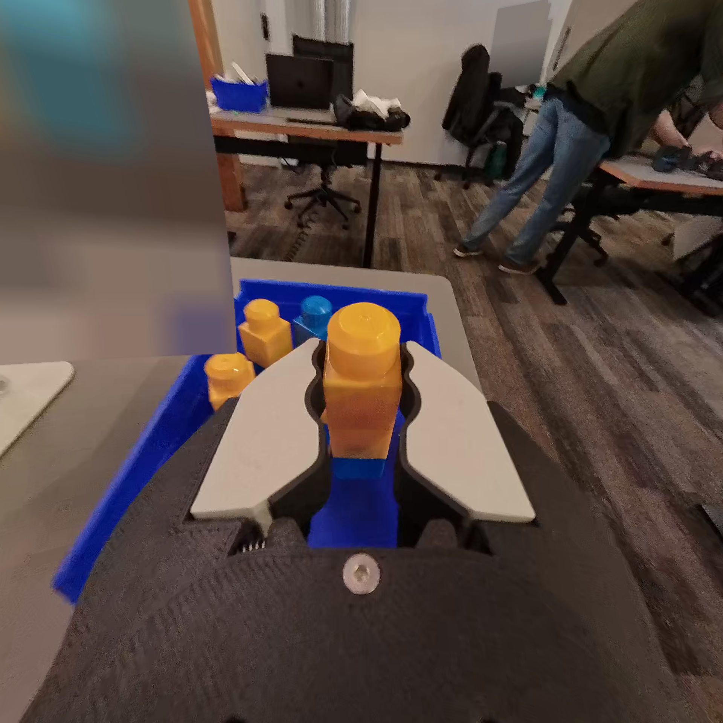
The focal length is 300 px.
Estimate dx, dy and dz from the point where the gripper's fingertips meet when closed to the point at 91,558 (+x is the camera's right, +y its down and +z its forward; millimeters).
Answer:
(-146, 114, 19)

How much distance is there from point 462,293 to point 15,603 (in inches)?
82.39

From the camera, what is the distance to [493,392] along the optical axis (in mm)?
1425

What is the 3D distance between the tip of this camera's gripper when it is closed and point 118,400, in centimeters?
33.5

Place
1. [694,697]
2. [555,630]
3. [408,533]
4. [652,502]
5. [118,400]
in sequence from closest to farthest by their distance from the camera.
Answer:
[555,630], [408,533], [118,400], [694,697], [652,502]

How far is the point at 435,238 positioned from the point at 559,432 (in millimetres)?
1838

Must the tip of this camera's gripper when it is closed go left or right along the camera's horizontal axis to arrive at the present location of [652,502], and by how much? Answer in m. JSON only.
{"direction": "right", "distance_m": 1.070}

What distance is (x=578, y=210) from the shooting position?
1867mm

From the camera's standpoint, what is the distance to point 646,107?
1.33 metres

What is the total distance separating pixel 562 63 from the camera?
11.172 ft

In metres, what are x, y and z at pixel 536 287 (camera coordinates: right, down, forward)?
(1.227, -0.515, 2.123)

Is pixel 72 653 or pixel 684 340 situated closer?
pixel 72 653

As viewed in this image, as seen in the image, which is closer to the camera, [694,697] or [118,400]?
[118,400]

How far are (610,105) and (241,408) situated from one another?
2036 mm

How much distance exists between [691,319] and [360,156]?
92.07 inches

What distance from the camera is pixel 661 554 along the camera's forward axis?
1.00 m

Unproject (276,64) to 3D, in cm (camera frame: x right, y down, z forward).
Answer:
(-38.5, -135.2, 138.3)

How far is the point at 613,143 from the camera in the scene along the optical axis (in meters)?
1.49

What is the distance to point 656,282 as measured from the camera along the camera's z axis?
230.9 cm

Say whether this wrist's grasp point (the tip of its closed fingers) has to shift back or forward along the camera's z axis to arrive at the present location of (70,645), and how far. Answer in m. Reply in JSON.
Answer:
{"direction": "back", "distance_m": 0.100}

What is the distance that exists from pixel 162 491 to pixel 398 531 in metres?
0.24

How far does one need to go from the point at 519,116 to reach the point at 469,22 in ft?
3.36

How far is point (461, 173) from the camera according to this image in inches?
156.79

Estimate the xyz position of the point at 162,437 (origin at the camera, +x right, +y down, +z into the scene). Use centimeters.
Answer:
(-14.2, 5.4, 21.5)

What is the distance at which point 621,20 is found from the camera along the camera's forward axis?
129.1 cm

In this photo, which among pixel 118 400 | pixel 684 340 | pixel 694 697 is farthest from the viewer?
pixel 684 340

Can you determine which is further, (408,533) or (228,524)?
(408,533)
